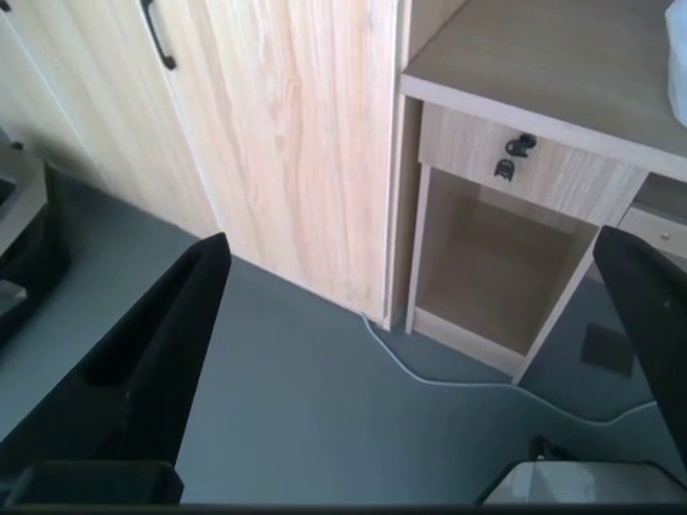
For the spot at [62, 365] and the spot at [673, 405], which is farther from the camera?
=> the spot at [62, 365]
Check whether the spot at [643, 432] lies at a greater depth than the spot at [52, 205].
=> nope
Give the depth of the spot at [414, 368] relative to the camera. A rough figure will do. Write numbers in words.
=> one thousand eighty-seven millimetres
Along the viewing direction, how far away is the spot at [653, 116]? A rough figure will do. Write numbers in words.
=> five hundred forty-seven millimetres
How far does the spot at [438, 156] lie from the point of view of this shot? A rough figure will do. Write numbers in words.
=> six hundred ninety millimetres
How far is the spot at [643, 432] away from the spot at [653, 116]? A rough figure will do. Write numbers in words.
=> seven hundred forty-six millimetres
